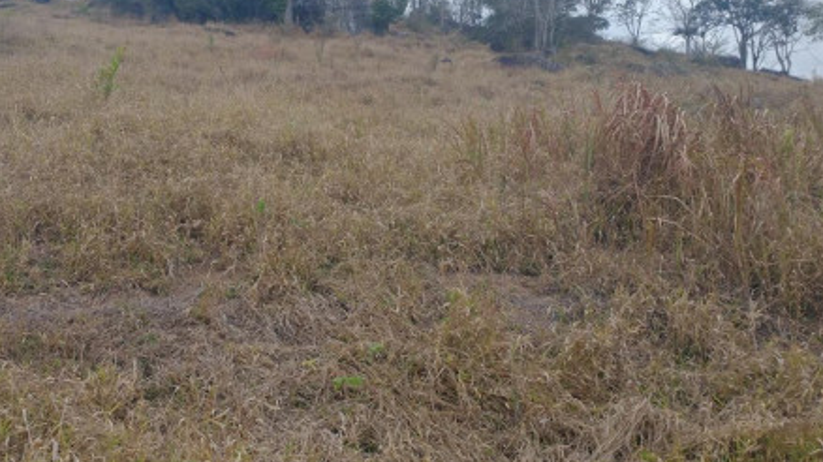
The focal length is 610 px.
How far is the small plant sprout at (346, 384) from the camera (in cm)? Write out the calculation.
Edges: (331, 383), (365, 383)
Actual span ≈ 12.8 cm
Span in the image = 365 - 331 = 34 px
Distance = focal length · actual span / span in the image = 610 · 12.8 / 34 = 229.6 cm
